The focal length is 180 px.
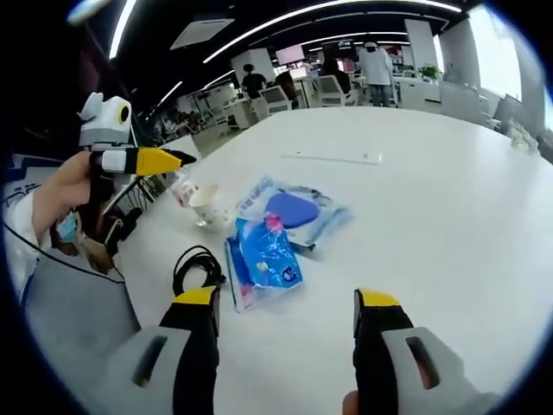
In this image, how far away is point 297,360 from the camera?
155 mm

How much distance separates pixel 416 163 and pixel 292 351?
0.447 meters

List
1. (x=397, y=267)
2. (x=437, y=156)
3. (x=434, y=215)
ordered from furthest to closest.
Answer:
1. (x=437, y=156)
2. (x=434, y=215)
3. (x=397, y=267)

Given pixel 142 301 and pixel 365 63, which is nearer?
pixel 142 301

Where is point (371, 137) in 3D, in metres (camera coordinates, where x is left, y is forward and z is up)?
(-0.264, 0.488, 0.224)

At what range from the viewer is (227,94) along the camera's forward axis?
4.953 m

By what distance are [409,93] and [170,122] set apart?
617.7 centimetres

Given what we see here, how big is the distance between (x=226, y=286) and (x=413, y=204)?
34.4cm

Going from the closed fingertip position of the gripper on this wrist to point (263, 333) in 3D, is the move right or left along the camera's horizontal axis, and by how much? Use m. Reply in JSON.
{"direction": "left", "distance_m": 0.038}

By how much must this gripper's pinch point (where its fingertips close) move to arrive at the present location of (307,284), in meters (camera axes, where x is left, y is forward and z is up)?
(-0.017, 0.100, -0.044)

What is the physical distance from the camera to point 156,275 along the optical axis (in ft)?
1.019

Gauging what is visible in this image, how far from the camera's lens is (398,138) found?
449mm

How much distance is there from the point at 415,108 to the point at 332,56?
1507 mm

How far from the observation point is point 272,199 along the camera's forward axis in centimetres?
37.1

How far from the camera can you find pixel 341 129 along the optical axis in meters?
0.592

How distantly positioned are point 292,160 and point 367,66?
2.363 m

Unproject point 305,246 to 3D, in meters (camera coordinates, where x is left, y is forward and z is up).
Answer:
(-0.028, 0.251, -0.051)

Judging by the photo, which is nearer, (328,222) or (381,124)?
(328,222)

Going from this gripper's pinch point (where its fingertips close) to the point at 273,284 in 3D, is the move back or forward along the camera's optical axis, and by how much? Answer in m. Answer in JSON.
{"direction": "forward", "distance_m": 0.076}

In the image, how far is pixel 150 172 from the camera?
0.428 feet

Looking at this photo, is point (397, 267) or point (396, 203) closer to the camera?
point (397, 267)

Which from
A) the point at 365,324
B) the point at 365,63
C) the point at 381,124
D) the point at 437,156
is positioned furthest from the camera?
the point at 365,63

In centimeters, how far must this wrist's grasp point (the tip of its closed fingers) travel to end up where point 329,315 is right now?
10.1

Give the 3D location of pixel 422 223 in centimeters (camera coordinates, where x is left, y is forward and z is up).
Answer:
(-22.1, 23.3, -2.1)

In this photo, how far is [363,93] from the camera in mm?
2290

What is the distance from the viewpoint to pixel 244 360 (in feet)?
0.541

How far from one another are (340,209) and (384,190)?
4.28 inches
